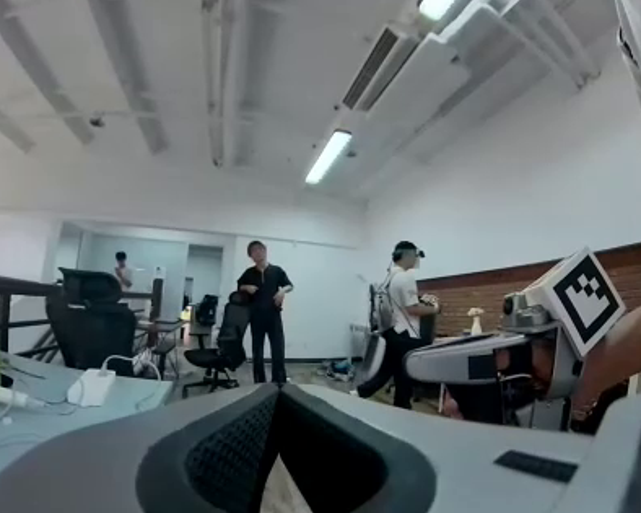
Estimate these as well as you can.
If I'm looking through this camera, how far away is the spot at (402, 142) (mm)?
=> 3248 mm.
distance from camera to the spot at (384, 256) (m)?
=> 4.343 m.
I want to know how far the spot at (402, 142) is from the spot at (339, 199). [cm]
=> 185.9 cm.
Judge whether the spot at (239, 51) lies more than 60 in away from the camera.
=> Yes.
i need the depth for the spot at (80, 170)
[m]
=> 3.117 m.
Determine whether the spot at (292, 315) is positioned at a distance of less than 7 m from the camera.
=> Yes.
